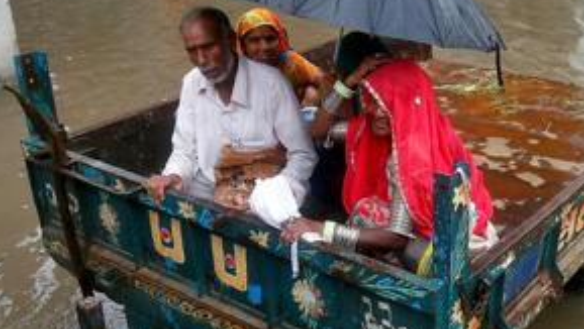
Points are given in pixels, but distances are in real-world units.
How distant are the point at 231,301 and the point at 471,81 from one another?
3.14 metres

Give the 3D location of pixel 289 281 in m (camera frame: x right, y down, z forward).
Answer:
(0.00, 0.44, 2.81)

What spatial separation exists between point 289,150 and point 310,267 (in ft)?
2.69

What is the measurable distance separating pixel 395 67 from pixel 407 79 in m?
0.07

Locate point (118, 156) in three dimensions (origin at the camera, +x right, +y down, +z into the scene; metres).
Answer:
(-0.88, -0.05, 4.04)

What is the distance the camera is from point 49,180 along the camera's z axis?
3546 mm

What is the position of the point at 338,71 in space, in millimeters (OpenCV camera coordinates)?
(194, -385, 3024)

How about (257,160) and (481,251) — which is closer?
(481,251)

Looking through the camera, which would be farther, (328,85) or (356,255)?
(328,85)

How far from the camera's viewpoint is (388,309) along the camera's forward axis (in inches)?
98.1

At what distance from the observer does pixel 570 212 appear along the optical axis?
10.6 ft

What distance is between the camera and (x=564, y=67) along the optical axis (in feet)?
26.8

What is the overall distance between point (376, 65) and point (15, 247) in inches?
132

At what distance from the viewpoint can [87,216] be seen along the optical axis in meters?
3.57

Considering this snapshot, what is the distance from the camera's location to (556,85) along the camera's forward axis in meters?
5.31

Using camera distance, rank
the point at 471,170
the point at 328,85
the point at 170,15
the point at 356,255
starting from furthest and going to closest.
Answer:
the point at 170,15
the point at 328,85
the point at 471,170
the point at 356,255

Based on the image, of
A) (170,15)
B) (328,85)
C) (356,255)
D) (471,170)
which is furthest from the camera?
(170,15)

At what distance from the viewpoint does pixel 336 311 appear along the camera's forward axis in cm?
270

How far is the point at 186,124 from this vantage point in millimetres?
3480

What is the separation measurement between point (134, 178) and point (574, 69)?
644 cm

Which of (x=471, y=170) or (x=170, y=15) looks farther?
(x=170, y=15)

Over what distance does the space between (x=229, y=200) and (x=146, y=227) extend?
0.36m

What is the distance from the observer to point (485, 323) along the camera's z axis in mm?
2771
